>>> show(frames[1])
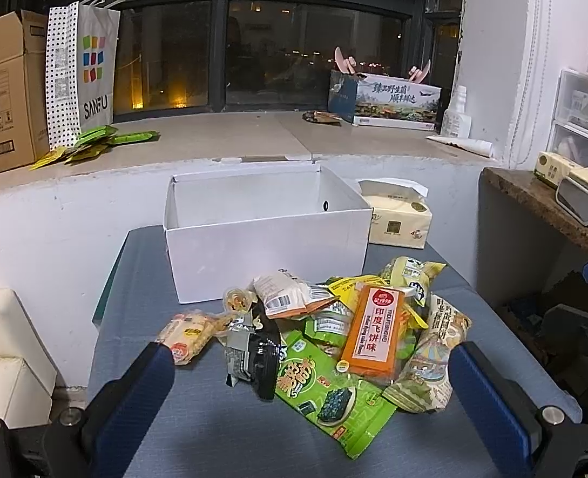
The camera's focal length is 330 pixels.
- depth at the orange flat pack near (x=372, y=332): 351 millimeters
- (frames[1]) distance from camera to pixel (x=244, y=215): 633 millimeters
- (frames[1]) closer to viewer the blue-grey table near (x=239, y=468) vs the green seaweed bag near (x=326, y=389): The blue-grey table
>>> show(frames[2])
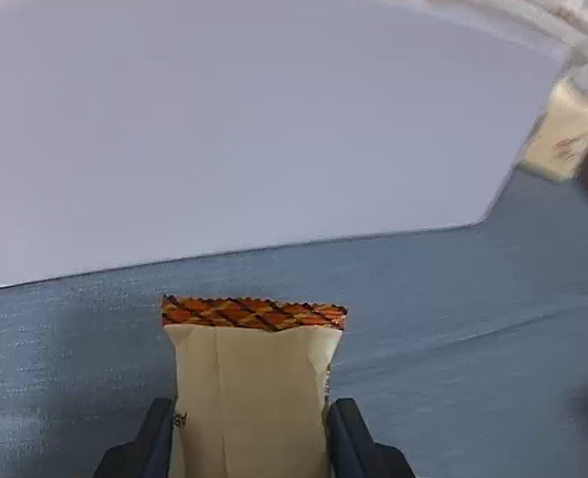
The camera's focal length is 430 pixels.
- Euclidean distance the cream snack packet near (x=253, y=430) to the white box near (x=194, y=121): 101 millimeters
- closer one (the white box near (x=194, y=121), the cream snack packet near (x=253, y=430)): The cream snack packet
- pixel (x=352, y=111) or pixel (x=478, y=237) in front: Pixel (x=352, y=111)
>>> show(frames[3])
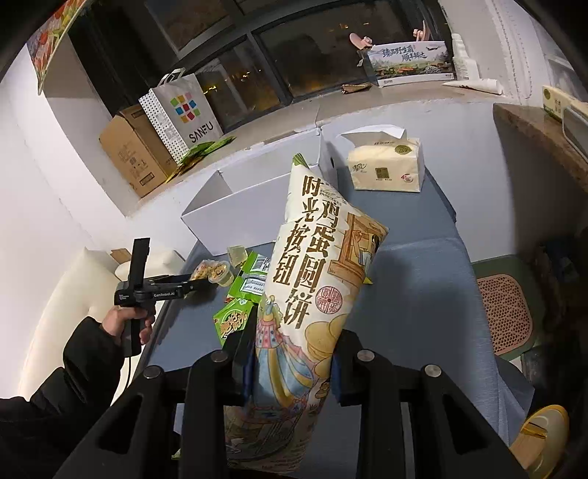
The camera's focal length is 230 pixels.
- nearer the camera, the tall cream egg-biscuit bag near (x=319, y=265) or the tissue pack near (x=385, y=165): The tall cream egg-biscuit bag
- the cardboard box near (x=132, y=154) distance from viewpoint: 731 millimeters
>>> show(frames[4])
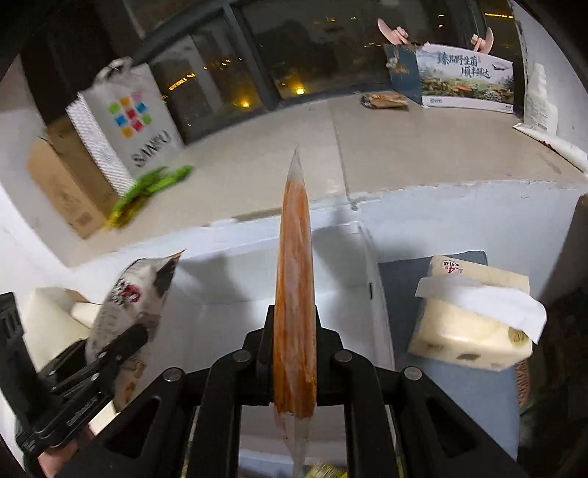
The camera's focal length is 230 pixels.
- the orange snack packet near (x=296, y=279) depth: 85 millimeters
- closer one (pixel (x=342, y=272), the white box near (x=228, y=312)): Pixel (x=342, y=272)
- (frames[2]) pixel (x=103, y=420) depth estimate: 128 millimeters
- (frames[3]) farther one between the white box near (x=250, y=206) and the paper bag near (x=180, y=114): The paper bag
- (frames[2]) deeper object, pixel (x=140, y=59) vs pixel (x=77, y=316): Pixel (x=77, y=316)
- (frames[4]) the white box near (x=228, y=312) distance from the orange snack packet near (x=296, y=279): 283 millimeters
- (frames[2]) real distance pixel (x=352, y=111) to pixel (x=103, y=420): 144 millimeters
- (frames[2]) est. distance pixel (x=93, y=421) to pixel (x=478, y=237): 222 millimeters
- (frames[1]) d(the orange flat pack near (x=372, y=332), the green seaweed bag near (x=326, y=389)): 83 millimeters
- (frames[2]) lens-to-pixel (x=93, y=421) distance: 126 millimeters
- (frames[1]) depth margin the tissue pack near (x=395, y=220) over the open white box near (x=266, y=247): 135 millimeters
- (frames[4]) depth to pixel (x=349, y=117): 392 millimeters
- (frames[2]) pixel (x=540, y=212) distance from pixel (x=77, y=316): 306 millimeters
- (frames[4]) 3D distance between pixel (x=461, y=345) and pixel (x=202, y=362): 327 millimeters
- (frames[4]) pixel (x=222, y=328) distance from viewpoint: 324 millimeters
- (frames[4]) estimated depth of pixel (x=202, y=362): 292 millimeters
